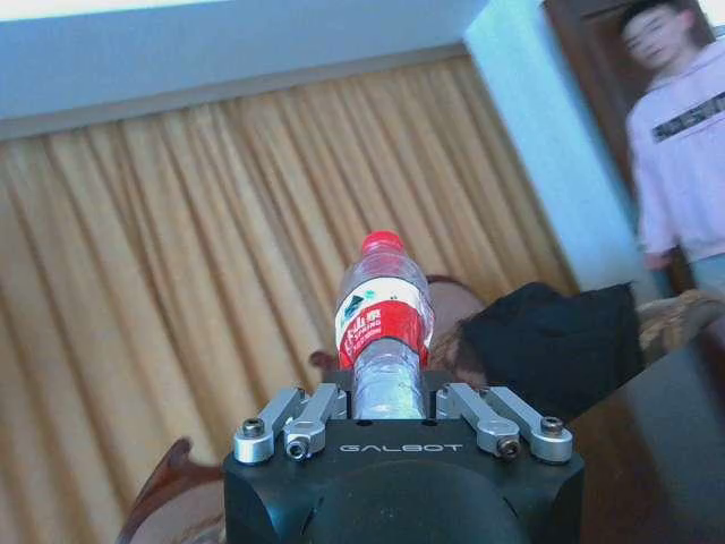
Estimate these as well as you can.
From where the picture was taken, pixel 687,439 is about 47.4cm away.
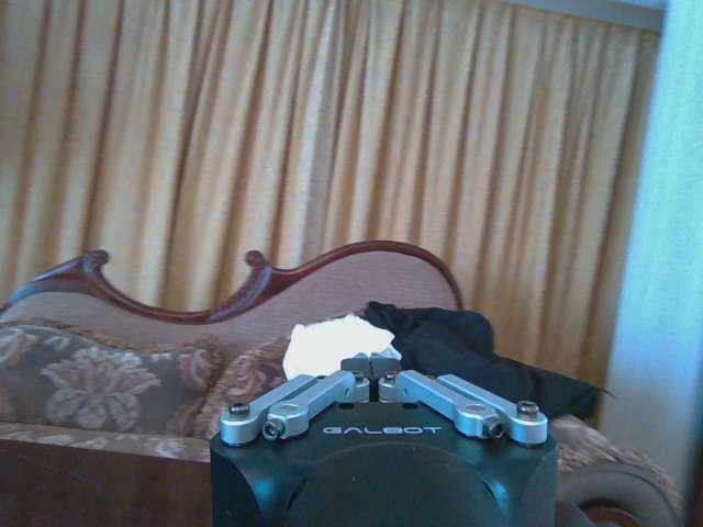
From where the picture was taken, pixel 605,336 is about 222.9cm away.
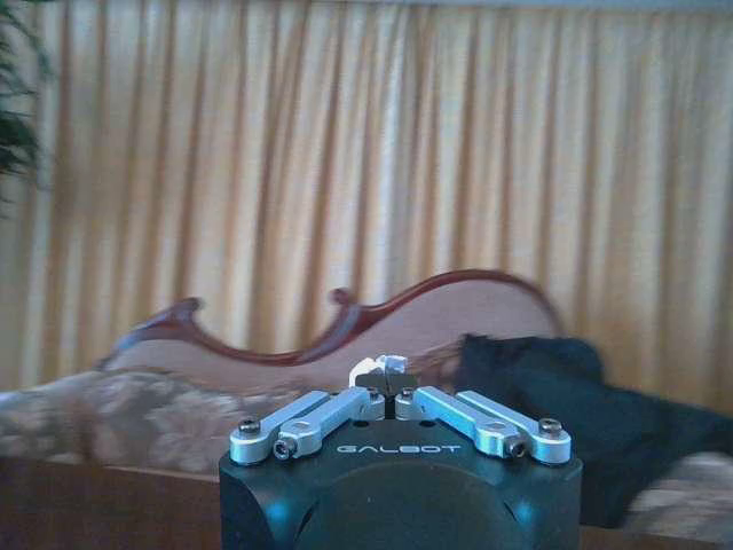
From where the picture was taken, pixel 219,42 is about 220.5cm away.
